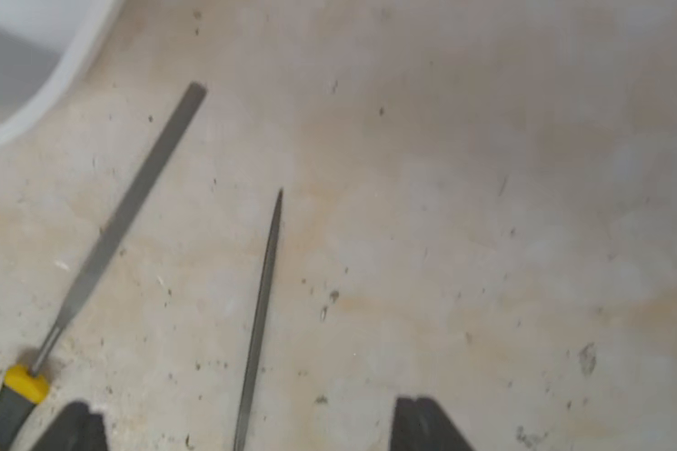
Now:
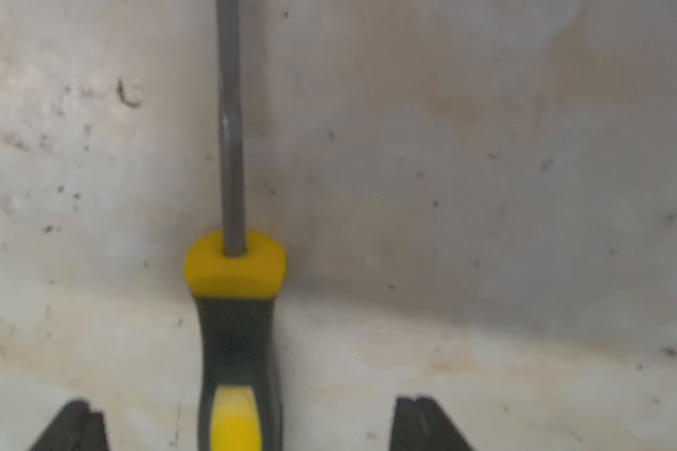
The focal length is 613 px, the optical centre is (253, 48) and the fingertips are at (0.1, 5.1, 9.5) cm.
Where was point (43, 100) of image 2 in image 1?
[150, 439]
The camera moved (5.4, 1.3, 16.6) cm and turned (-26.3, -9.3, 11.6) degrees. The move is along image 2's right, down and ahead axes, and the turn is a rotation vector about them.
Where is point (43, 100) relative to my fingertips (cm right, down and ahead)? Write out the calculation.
In image 1: (150, 439)
Lens distortion: small
Corrected for the turn = (150, 439) rotated by (26.3, 9.3, -11.6) degrees = (301, 116)
Disparity in x = 301 - 43 = 258 px
Pixels from centre = 301 - 253 = 48 px
Depth = (focal length * move right - pixels from centre * move ahead) / disparity = (613 * 5.4 - 48 * 16.6) / 258 = (3310.2 - 796.8) / 258 = 2513.4 / 258 = 9.7 cm
Right of the camera = (x - centre x) * depth / focal length = (43 - 253) * 9.7 / 613 = -3.3 cm
Down from the camera = (y - centre y) * depth / focal length = (100 - 48) * 9.7 / 613 = 0.8 cm
From the fingertips = (right, down, depth) - fingertips = (-3.3, 0.8, 9.7) - (0.1, 5.1, 9.5) = (-3.4, -4.3, 0.2) cm
Between the fingers? no
